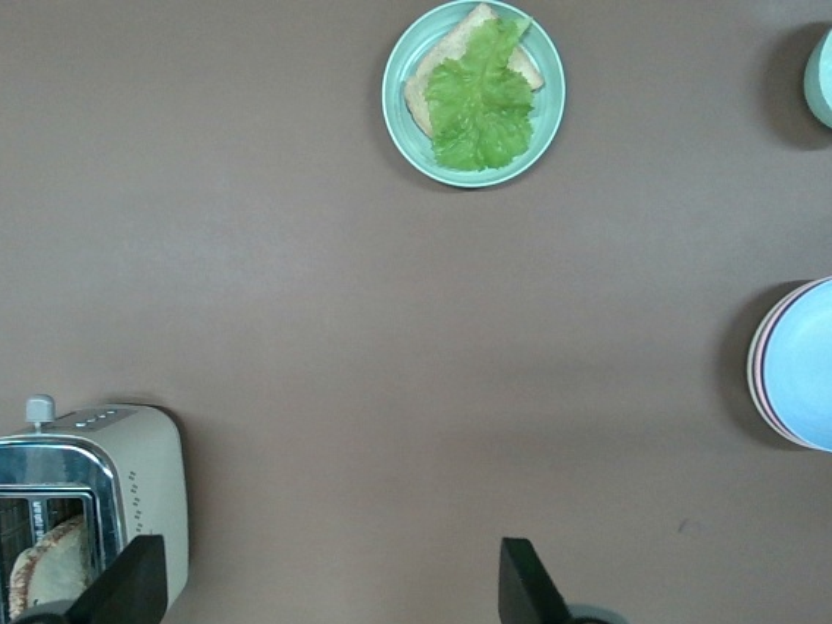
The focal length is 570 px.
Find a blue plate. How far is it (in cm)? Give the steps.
Location: (797, 352)
Opposite edges: (797, 299), (797, 435)
Size in pixels = 435 - 299 = 136 px
Real size: about 14.8 cm
Depth = focal length * real size / size in pixels = 570 * 14.8 / 136 = 62.0 cm
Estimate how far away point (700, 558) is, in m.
0.684
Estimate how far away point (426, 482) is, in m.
0.685
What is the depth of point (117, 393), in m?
0.688
